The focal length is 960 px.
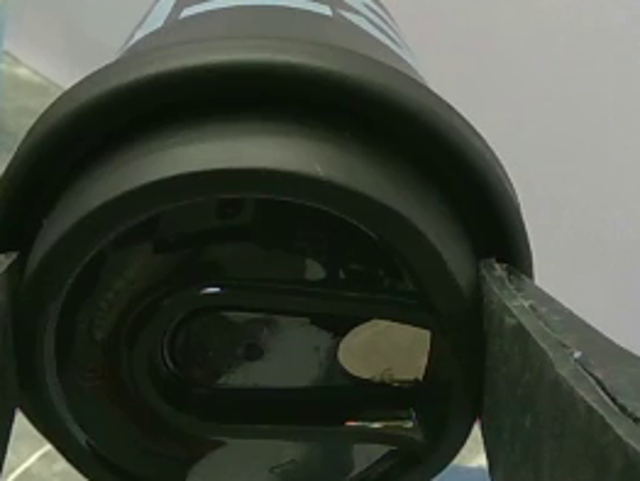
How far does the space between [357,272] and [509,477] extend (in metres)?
0.034

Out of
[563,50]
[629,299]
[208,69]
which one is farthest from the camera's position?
[629,299]

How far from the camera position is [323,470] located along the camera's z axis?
0.156 metres

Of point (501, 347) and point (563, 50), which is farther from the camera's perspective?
point (563, 50)

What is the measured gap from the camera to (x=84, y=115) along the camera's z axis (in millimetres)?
132

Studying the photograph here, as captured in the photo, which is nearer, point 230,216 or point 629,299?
point 230,216

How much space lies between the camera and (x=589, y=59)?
681 mm

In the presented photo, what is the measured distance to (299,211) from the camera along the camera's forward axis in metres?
0.133

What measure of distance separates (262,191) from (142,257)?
0.022m

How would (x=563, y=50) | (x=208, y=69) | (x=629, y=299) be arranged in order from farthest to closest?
(x=629, y=299) > (x=563, y=50) > (x=208, y=69)

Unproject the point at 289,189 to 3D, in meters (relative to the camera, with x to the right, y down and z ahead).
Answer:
(-0.004, -0.007, 0.125)

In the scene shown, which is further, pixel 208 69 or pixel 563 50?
pixel 563 50

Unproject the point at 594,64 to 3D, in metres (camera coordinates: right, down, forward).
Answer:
(0.194, -0.125, 0.681)

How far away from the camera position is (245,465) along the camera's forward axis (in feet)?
0.507

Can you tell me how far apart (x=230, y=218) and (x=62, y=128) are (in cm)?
2.7

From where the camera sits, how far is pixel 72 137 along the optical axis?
5.27 inches

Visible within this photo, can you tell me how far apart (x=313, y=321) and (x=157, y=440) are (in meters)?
0.032

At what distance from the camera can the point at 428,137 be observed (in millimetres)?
134

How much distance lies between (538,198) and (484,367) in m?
0.631

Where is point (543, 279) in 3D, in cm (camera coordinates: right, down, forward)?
(17.9, 3.0, 78.7)

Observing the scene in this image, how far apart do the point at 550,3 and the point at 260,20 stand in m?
0.574

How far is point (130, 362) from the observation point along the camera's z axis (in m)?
0.143

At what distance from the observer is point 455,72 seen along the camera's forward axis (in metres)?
0.738
